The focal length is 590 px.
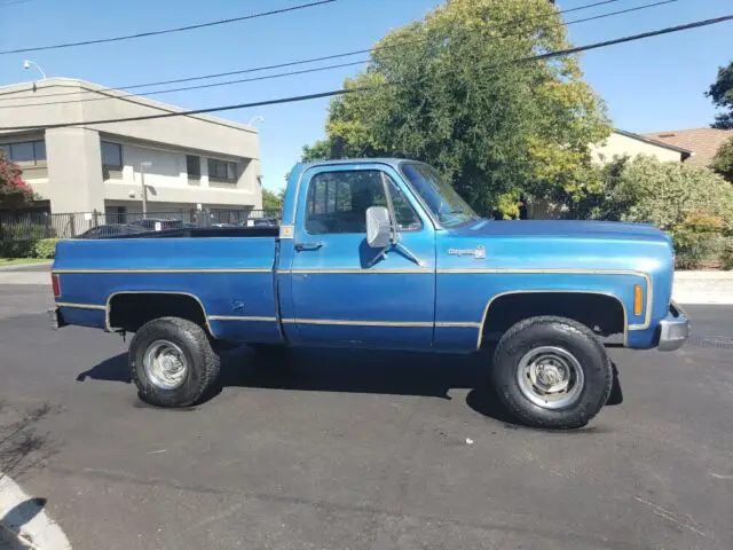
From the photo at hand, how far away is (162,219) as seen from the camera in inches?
942

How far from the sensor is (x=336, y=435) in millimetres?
4668

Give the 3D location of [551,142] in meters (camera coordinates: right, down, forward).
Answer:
(7.09, -5.07, 22.64)

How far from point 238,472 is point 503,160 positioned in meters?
11.9

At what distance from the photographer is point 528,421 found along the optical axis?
4.66 metres

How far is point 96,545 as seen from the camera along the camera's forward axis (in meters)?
3.20

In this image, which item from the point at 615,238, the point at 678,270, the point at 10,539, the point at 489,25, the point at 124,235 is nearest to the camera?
the point at 10,539

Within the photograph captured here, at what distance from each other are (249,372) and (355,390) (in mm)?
1412

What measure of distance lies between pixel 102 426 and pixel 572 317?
4.10m

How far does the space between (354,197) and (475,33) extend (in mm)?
11642

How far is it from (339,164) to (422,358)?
2797 millimetres

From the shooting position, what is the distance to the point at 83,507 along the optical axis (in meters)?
3.63

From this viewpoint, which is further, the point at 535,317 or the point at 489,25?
the point at 489,25

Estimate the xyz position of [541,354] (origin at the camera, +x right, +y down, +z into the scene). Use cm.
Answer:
(137, 63, 464)

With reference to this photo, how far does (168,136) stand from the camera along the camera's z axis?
35.1 metres

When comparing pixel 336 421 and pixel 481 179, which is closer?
pixel 336 421

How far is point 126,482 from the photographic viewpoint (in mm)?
3953

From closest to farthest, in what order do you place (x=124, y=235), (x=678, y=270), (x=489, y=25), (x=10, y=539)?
1. (x=10, y=539)
2. (x=124, y=235)
3. (x=678, y=270)
4. (x=489, y=25)

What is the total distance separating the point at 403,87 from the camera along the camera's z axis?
14.2m

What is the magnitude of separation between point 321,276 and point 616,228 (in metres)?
2.51

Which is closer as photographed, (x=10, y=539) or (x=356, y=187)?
(x=10, y=539)

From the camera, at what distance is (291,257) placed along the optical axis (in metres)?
4.99

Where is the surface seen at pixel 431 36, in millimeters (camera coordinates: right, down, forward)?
(1692, -6245, 15453)
